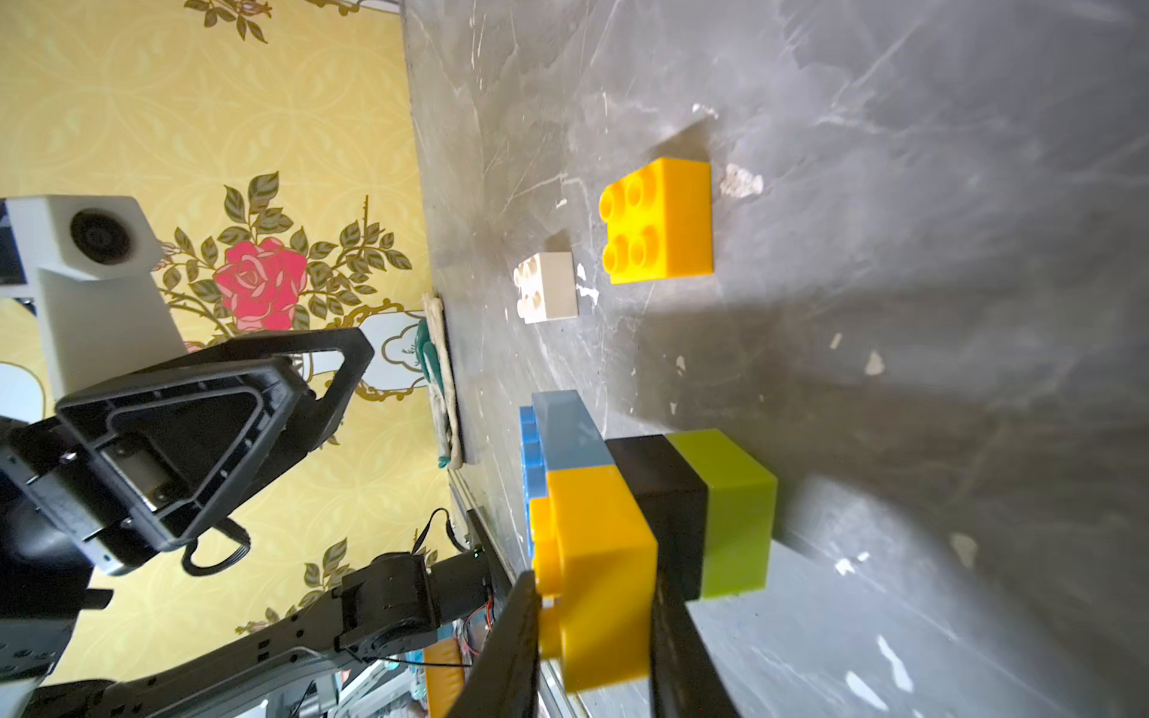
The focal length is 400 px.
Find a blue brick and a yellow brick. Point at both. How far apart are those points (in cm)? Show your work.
Blue brick: at (568, 432), depth ≈ 12.3 cm
Yellow brick: at (656, 205), depth ≈ 12.0 cm
Gap in the image plane ≈ 6.8 cm
Depth gap = 12.3 - 12.0 = 0.3 cm
Distance = √(gap in the image plane² + depth gap²) = √(6.8² + 0.3²) = 6.8 cm
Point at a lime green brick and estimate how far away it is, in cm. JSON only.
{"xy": [744, 487], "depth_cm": 10.5}
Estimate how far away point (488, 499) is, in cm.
46.4
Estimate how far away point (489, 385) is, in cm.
39.7
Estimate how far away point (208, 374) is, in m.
0.160
